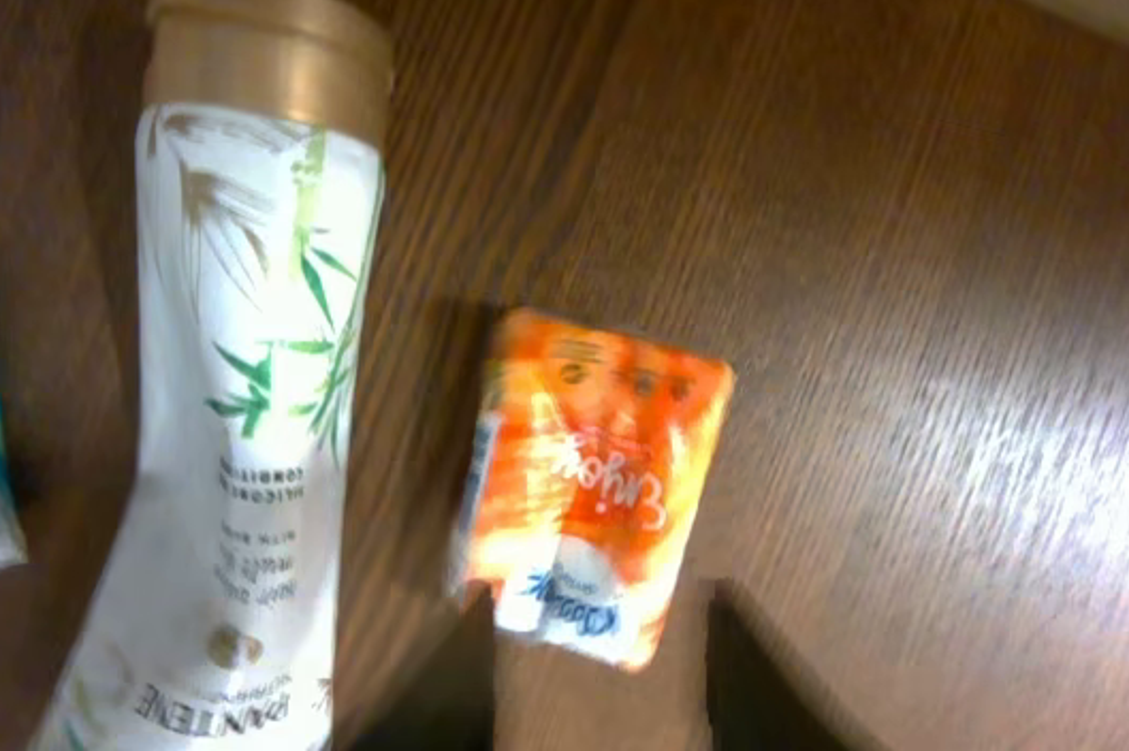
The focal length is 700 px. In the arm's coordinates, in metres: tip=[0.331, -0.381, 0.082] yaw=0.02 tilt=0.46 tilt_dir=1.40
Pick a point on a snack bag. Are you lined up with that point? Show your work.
Snack bag: at (602, 402)
Where the gripper would land: (564, 524)
Offset right in the picture: about 0.009 m
Offset up in the picture: about 0.028 m
Picture right, in the arm's axes = (cos(yaw), sin(yaw)) = (cos(0.02), sin(0.02)) = (1.000, 0.020)
Picture up, in the arm's axes = (-sin(yaw), cos(yaw)) = (-0.020, 1.000)
Move = offset right * picture right + offset up * picture up = 0.009 * (1.000, 0.020) + 0.028 * (-0.020, 1.000) = (0.008, 0.028) m
Target = tip + move = (0.331, -0.381) + (0.008, 0.028) = (0.339, -0.353) m
Distance to move = sqrt(0.008^2 + 0.028^2) = 0.029 m
Lined up (within 0.02 m)? 0.029 >= 0.02, so no
